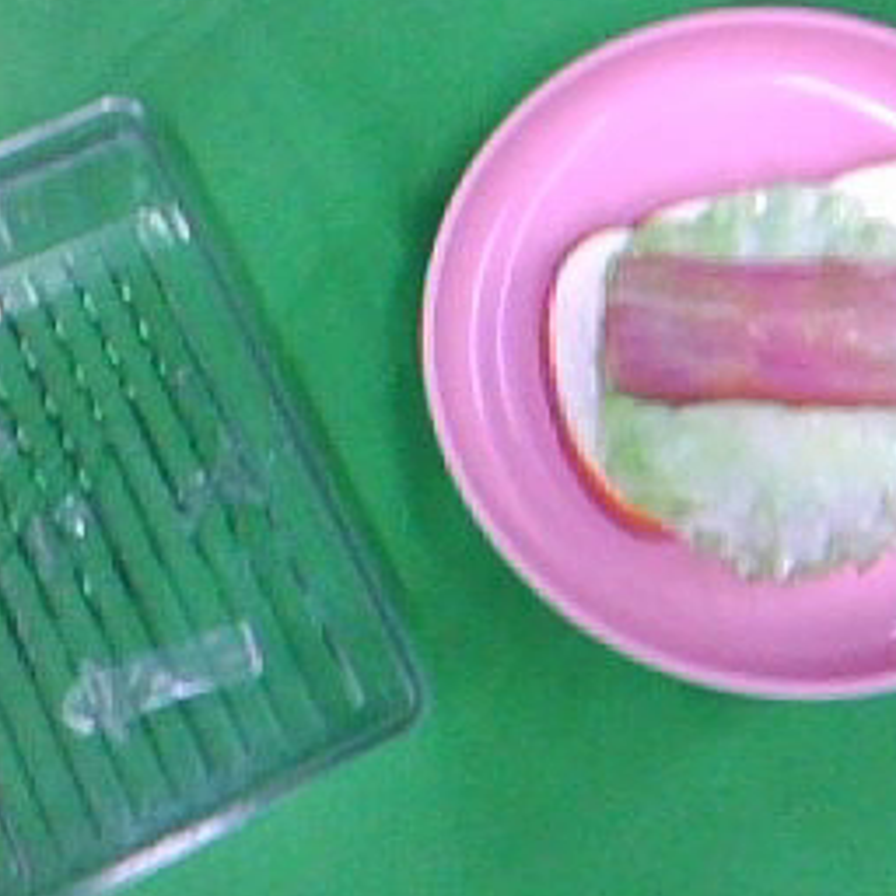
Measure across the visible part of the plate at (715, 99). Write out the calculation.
Actual size ~ 20.1 cm
Opposite edges: (785, 8), (785, 694)
Size in the image = 694 - 8 = 686 px
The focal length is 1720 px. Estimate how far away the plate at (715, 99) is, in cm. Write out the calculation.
Depth = focal length * actual size / size in the image = 1720 * 20.1 / 686 = 50.4 cm
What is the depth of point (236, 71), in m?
0.547
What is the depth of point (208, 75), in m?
0.546
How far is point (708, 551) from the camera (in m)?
0.487
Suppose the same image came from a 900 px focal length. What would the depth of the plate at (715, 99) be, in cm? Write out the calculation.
Depth = focal length * actual size / size in the image = 900 * 20.1 / 686 = 26.4 cm
